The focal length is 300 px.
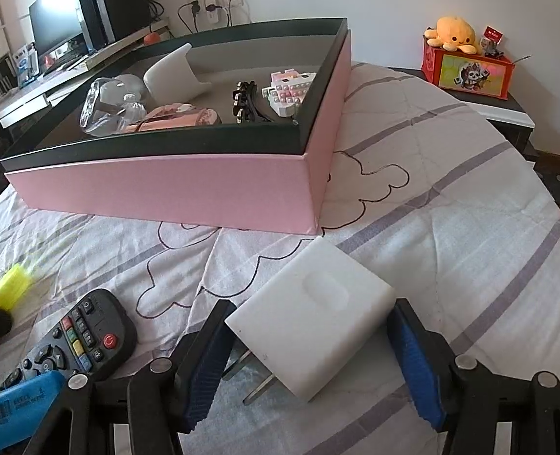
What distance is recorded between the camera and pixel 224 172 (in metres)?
0.12

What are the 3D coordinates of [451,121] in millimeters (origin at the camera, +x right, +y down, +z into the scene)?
(126, -80, 189)

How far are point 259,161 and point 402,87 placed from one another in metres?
0.19

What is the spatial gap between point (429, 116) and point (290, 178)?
14.6cm

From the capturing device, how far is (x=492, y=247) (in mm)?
116

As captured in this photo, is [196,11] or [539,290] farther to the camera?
[196,11]

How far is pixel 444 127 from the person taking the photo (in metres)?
0.18

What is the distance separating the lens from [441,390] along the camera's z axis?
0.193 feet

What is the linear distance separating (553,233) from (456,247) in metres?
0.07

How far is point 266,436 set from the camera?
8.5 cm

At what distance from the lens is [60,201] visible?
0.18 metres

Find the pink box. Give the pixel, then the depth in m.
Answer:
(169, 191), 0.142 m

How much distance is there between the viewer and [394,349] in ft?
0.31

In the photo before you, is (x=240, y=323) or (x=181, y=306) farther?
(x=181, y=306)

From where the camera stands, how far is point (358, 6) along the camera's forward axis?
88.4 cm

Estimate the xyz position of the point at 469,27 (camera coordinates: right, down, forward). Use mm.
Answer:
(612, -678, 692)

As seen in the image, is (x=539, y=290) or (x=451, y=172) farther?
(x=451, y=172)

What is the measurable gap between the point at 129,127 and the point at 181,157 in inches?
4.78

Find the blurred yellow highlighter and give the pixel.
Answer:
(13, 282)
